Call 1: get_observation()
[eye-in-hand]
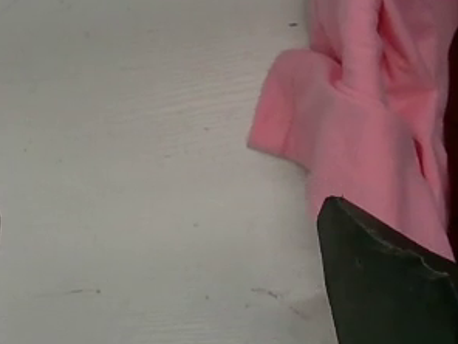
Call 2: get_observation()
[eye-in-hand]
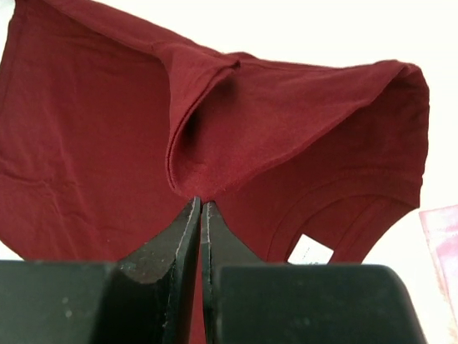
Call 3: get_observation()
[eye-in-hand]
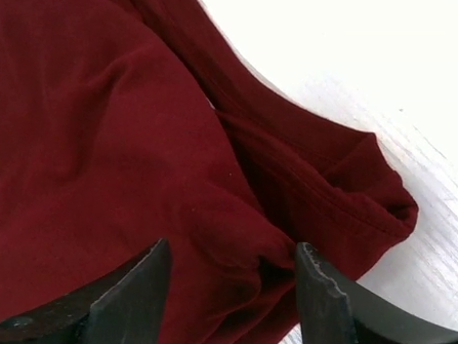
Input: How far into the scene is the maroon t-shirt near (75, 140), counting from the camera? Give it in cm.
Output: 19.9 centimetres.
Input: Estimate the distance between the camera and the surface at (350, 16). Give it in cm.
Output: 18.3 centimetres.
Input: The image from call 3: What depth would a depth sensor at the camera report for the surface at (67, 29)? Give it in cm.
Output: 19.6 centimetres.
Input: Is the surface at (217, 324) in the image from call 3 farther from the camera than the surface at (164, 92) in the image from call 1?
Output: No.
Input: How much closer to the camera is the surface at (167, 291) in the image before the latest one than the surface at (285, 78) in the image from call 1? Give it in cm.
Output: 30.1 centimetres.
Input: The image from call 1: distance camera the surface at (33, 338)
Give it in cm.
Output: 37.2 centimetres.
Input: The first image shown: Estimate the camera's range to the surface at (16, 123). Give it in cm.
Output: 37.3 centimetres.
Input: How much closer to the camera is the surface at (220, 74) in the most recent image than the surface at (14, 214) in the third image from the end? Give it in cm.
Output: 17.2 centimetres.
